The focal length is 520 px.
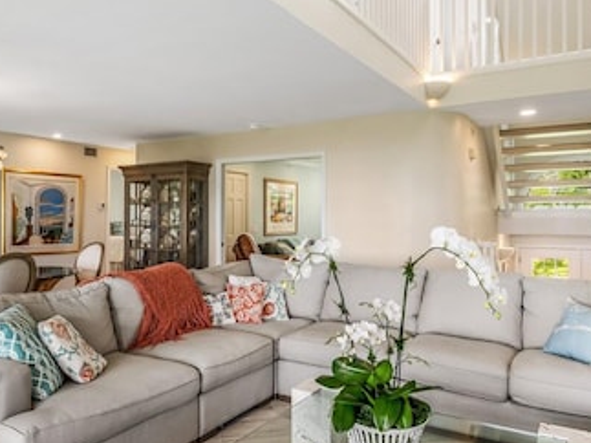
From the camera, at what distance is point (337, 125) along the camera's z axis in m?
5.60

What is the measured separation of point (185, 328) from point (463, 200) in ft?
11.2

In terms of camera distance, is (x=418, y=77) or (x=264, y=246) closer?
(x=418, y=77)

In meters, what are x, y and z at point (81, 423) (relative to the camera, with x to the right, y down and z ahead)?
(-0.89, 0.84, 2.13)

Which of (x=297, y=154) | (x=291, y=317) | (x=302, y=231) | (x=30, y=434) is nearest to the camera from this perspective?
(x=30, y=434)

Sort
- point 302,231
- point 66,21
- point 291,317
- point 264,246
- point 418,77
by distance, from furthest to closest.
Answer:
point 302,231
point 264,246
point 418,77
point 291,317
point 66,21

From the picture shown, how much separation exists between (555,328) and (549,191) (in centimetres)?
478

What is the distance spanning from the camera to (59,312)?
2776 millimetres

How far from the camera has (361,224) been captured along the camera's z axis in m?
5.47

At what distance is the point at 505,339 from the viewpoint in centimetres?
337

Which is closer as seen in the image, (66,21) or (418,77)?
(66,21)

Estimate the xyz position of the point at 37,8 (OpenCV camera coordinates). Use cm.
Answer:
(-124, -103, 243)

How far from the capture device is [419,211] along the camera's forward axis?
520cm

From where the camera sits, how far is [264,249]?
317 inches

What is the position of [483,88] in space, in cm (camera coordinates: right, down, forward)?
(165, -118, 473)

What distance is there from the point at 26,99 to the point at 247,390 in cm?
304

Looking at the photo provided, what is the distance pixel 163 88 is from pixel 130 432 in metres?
2.60

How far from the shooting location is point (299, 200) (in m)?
9.59

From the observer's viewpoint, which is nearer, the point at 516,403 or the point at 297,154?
the point at 516,403

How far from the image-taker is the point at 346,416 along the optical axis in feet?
5.48

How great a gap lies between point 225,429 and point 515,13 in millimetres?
6423

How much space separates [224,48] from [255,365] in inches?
78.1

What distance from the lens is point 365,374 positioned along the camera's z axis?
172 centimetres
